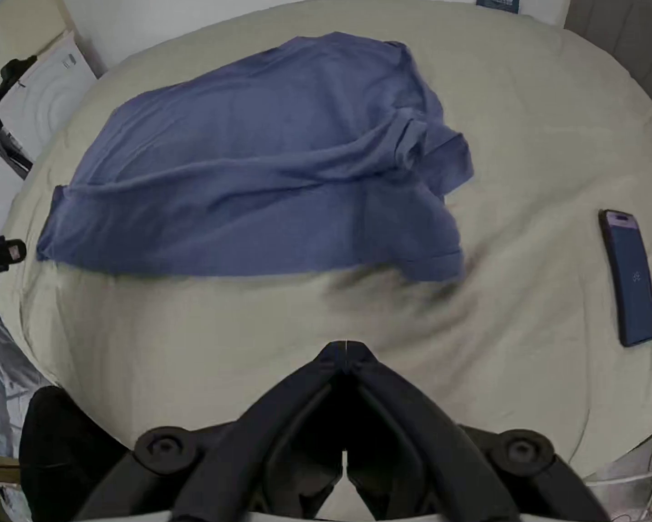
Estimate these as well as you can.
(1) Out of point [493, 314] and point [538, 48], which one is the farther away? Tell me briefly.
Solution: Point [538, 48], by depth.
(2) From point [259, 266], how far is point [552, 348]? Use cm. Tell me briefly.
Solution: Approximately 24.9 cm.
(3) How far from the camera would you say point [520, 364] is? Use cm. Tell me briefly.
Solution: I'd say 14.7 cm.
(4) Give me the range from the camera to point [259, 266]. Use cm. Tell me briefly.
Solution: Around 20.9 cm.
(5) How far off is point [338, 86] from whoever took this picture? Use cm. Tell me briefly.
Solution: Approximately 26.4 cm.
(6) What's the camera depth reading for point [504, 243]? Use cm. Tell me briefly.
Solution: Its depth is about 18.1 cm.
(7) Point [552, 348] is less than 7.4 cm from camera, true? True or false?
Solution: false
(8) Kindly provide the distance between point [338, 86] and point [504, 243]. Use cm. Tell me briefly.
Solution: Around 25.5 cm, point to point.
